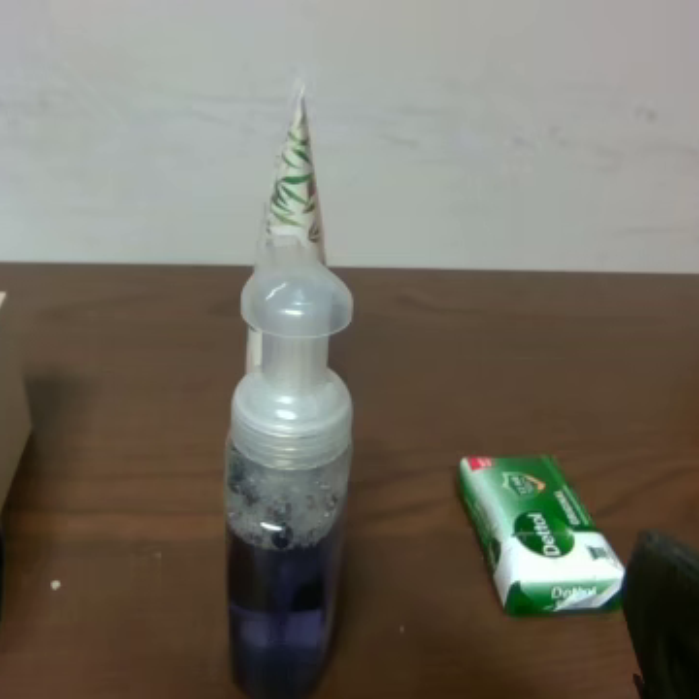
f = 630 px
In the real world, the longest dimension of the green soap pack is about 8.4 centimeters.
